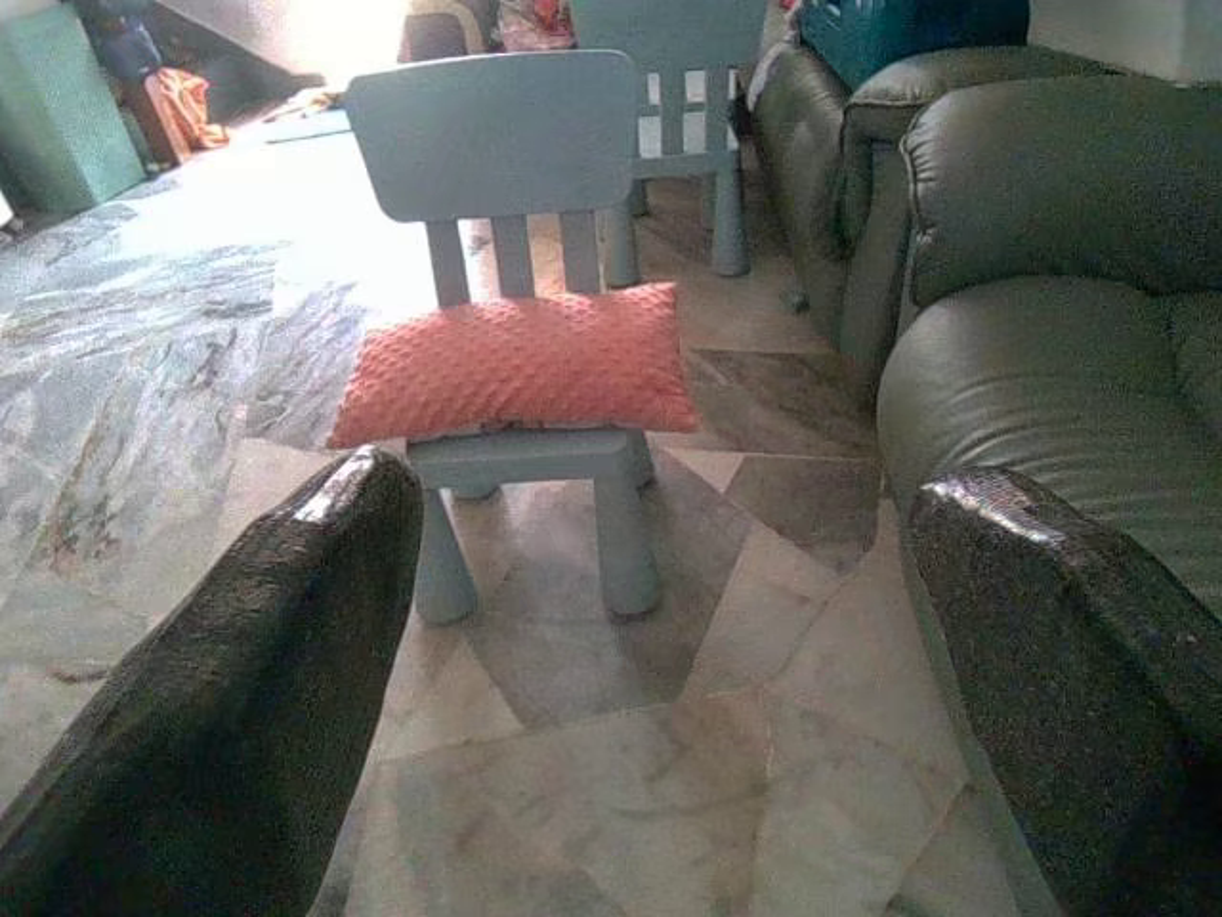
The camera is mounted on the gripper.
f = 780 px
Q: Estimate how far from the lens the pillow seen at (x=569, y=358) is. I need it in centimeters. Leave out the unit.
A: 90.0
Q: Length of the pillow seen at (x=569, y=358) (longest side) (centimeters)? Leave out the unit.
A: 39.8
